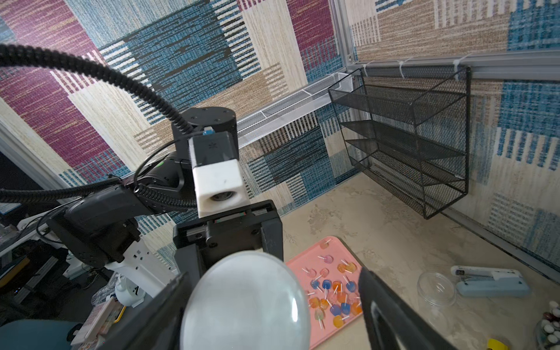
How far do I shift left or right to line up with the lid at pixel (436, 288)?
right 28.0 cm
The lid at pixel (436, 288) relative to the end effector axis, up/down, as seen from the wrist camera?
down 23.6 cm
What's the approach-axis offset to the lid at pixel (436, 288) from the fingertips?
16.5 cm
